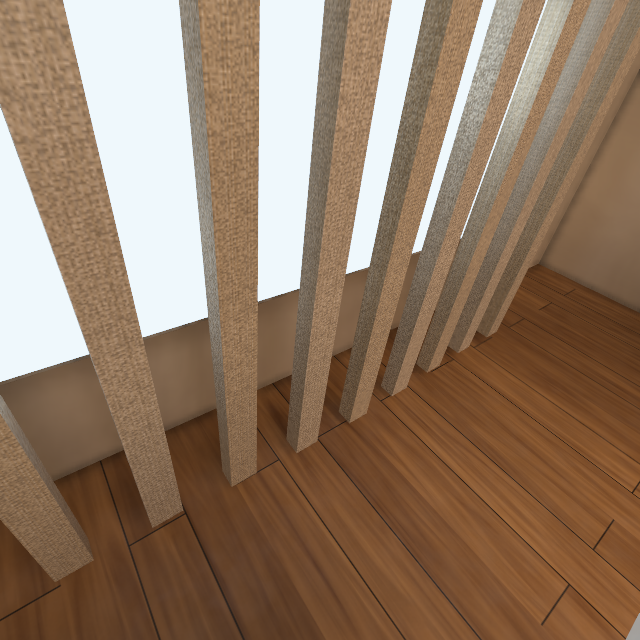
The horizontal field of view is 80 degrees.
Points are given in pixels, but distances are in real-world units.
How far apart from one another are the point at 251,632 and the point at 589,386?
1.36 meters

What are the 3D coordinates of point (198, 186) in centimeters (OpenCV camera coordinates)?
(-16.3, -17.9, 51.2)

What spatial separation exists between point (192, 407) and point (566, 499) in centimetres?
106.9

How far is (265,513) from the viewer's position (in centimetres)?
93.2

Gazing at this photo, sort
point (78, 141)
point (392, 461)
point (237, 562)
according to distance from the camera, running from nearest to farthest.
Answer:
point (78, 141)
point (237, 562)
point (392, 461)

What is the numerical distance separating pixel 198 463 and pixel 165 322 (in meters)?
0.47

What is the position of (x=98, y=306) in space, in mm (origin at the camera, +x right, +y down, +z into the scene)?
(-282, -17, 487)

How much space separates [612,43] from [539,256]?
1.32 m

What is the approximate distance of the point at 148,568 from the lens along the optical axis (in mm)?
816

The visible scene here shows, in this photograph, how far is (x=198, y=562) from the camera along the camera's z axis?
0.83 m

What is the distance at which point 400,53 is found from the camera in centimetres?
72.2

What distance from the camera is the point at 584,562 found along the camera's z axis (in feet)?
3.02

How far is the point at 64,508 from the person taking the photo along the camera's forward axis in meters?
0.67

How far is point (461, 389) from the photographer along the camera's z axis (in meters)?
1.33

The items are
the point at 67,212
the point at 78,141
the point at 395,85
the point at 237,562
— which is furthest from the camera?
the point at 237,562

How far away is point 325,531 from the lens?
91.4cm

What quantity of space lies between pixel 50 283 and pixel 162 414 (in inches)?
22.02

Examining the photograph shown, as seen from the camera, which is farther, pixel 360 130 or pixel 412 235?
pixel 412 235

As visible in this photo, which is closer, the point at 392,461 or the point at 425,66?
the point at 425,66

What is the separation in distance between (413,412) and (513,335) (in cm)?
68.8

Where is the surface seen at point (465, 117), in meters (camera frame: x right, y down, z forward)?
(0.286, -0.398, 0.751)

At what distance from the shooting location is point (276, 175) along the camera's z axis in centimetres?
70.6
